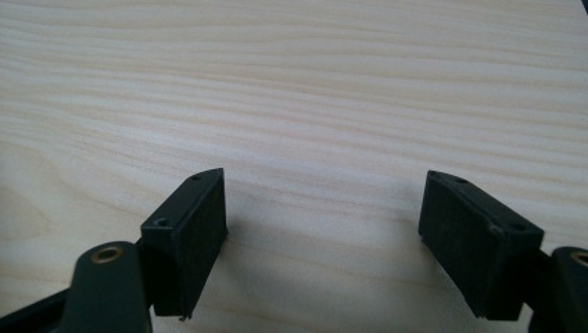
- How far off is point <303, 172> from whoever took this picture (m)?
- around 0.117 meters
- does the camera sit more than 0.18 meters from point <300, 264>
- no
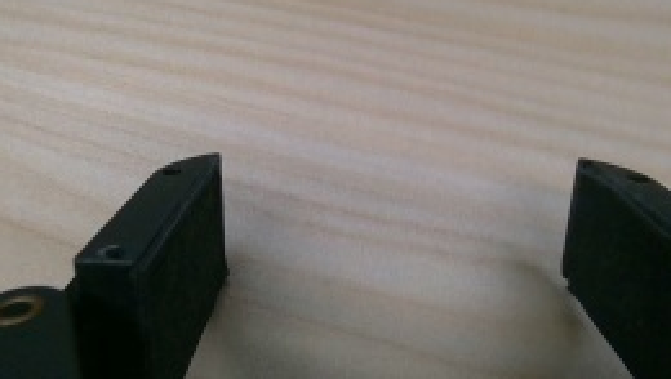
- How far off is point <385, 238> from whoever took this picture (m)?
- around 0.111 meters
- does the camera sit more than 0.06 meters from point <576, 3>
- yes
